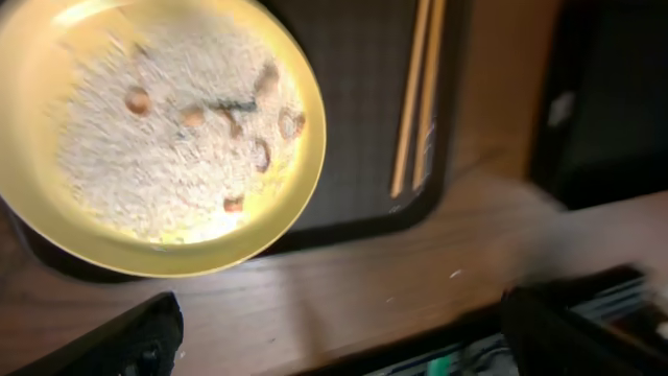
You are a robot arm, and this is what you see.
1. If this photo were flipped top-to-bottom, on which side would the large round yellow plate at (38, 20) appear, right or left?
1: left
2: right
1
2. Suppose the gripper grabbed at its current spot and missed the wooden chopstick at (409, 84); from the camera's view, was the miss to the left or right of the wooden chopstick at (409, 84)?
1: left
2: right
1
